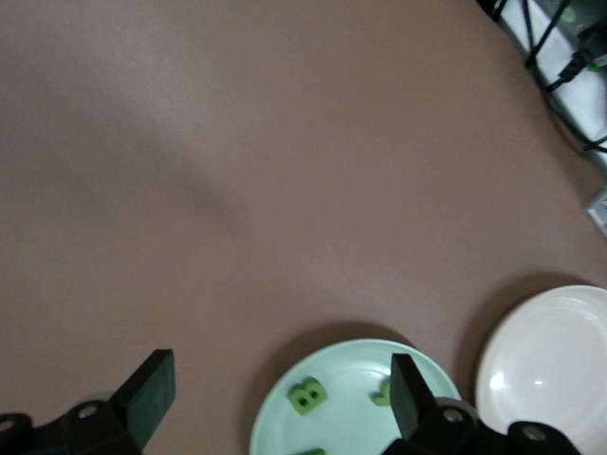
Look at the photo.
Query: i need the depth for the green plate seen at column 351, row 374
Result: 34.0 centimetres
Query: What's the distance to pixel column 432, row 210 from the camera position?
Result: 34.9 centimetres
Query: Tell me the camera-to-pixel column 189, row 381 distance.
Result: 32.5 centimetres
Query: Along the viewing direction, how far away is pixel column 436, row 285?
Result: 35.4 centimetres
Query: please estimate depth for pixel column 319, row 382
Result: 33.3 centimetres
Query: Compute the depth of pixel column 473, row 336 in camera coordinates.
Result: 36.4 centimetres
